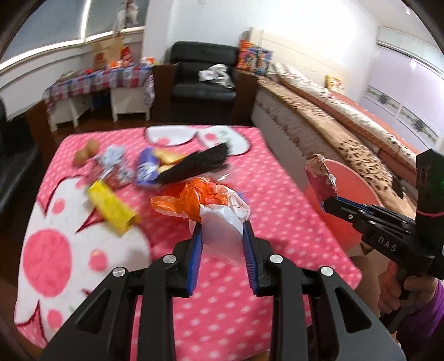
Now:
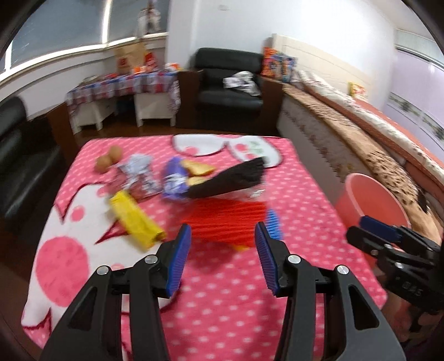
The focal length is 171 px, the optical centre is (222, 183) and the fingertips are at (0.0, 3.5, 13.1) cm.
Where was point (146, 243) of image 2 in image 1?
[122, 228]
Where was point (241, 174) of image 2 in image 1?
[206, 157]
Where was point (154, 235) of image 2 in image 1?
[128, 220]
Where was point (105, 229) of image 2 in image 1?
[85, 218]
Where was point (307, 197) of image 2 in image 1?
[274, 181]
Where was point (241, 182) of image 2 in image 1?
[206, 164]
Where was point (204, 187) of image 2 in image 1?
[173, 171]
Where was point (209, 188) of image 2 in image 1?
[178, 174]
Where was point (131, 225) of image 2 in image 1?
[107, 212]
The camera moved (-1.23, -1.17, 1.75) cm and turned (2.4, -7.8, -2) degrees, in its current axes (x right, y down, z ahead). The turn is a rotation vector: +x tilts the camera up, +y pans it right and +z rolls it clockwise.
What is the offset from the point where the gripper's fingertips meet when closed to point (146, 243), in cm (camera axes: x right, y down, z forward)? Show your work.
Match in image 1: (122, 228)
Lens distortion: too large to triangulate
Estimated depth ≈ 17.9 cm
Right of the camera ≈ -9.0 cm
Down from the camera ≈ 7.2 cm
Offset = (right, down, depth) − fingertips = (-9.0, 7.2, 17.9) − (0.0, 3.5, 13.1) = (-9.0, 3.7, 4.8) cm
Between the fingers? no
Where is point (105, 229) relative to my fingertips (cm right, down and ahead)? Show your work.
Match in image 1: (85, 218)
Lens distortion: too large to triangulate
Estimated depth ≈ 19.7 cm
Right of the camera ≈ -16.8 cm
Down from the camera ≈ 6.6 cm
Offset = (right, down, depth) − fingertips = (-16.8, 6.6, 19.7) − (0.0, 3.5, 13.1) = (-16.8, 3.1, 6.6) cm
Between the fingers? no
